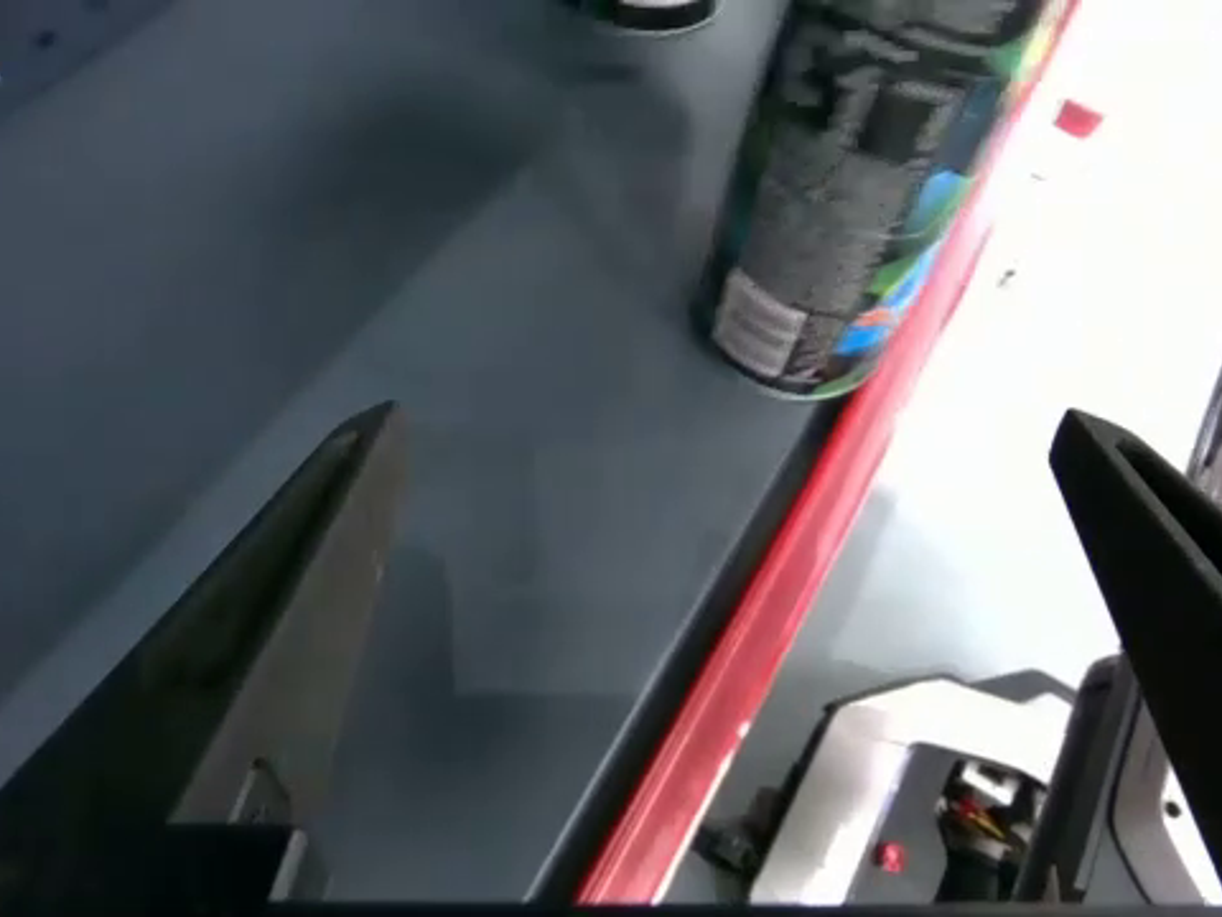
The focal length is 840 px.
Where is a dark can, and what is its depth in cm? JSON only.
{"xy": [892, 75], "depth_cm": 17.0}
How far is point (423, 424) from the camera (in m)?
0.249
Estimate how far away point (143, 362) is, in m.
0.248
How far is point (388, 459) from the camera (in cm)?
11.4
